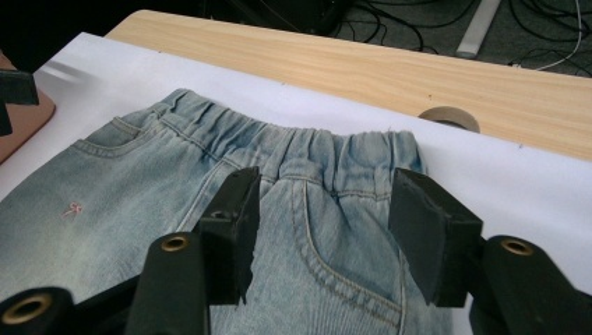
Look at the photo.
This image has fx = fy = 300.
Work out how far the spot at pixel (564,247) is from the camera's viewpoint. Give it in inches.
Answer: The spot at pixel (564,247) sits about 6.4 inches away.
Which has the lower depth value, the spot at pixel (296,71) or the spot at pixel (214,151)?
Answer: That's the spot at pixel (214,151).
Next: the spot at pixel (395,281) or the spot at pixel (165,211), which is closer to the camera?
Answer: Going with the spot at pixel (395,281).
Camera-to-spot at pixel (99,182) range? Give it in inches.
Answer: Depth: 10.0 inches.
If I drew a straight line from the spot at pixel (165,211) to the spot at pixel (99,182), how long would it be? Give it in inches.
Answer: Around 3.1 inches.
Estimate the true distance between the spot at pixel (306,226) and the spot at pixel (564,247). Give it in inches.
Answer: Best guess: 5.6 inches.
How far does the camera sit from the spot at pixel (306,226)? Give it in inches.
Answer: Looks like 7.3 inches.
